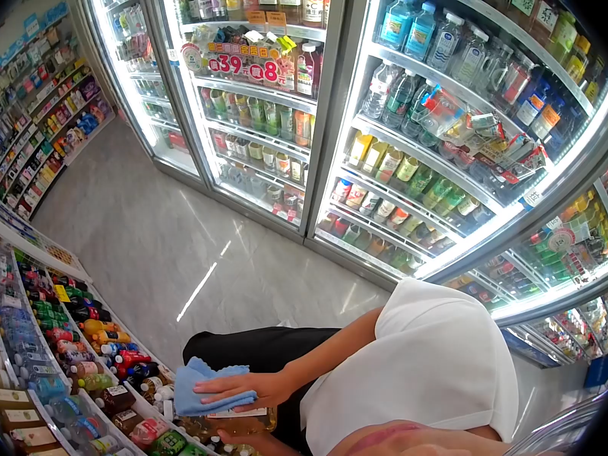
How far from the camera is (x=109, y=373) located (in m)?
0.553

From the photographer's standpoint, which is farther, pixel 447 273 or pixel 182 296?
pixel 182 296

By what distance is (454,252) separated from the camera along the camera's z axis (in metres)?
0.850

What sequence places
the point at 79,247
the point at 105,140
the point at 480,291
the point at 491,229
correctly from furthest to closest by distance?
the point at 105,140, the point at 79,247, the point at 480,291, the point at 491,229

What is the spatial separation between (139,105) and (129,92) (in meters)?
0.140

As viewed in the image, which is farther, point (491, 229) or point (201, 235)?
point (201, 235)

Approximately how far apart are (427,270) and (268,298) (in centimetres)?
88.2

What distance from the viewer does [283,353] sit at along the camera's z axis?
522 mm

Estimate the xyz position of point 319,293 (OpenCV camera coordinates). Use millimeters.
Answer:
(96, 388, 1356)

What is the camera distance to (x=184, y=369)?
0.347 m

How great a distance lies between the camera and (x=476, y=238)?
72.5cm

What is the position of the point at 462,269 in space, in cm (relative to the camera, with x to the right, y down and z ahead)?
(73.7, 18.7, 88.7)

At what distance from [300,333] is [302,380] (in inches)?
7.86

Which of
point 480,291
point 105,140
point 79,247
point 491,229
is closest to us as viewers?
point 491,229

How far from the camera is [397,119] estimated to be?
65.7cm

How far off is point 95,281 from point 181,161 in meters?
1.137

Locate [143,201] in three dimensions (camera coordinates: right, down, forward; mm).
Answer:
(-1204, -208, 1447)

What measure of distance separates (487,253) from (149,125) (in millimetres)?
2076

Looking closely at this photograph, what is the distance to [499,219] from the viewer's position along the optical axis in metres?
0.606

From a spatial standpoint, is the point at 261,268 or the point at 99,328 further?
the point at 261,268

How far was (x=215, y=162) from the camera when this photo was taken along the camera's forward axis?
128.6 cm

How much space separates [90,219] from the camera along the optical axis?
137.4 centimetres

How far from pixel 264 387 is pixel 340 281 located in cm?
110.7
